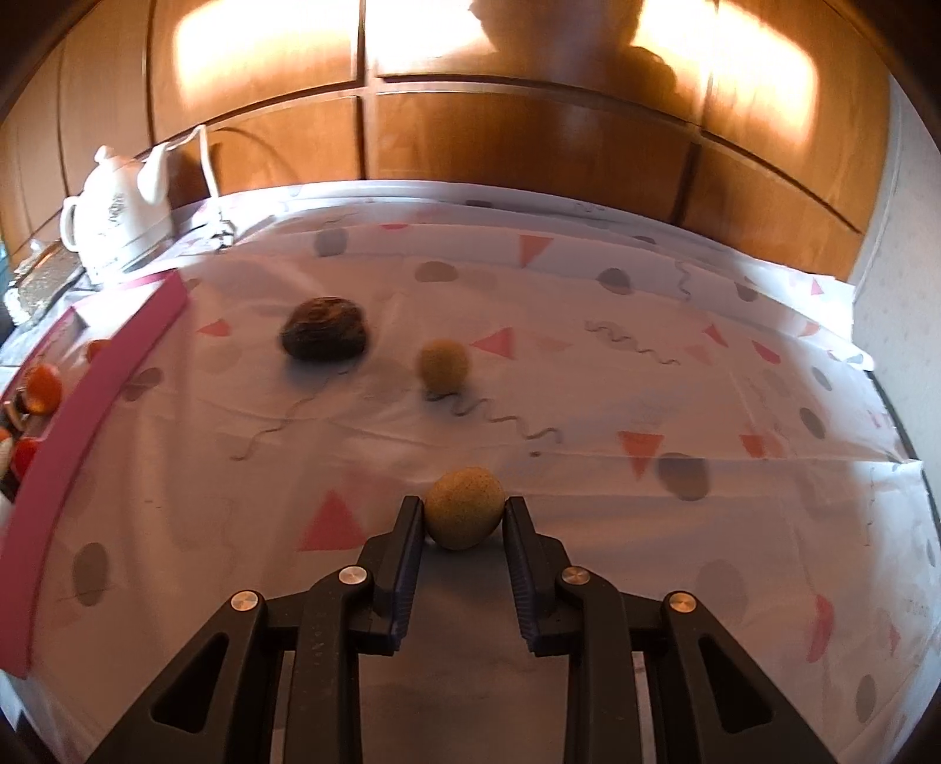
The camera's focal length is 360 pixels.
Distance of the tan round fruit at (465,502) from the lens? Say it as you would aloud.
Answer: one hundred ten millimetres
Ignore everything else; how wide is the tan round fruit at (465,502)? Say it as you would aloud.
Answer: twenty-nine millimetres
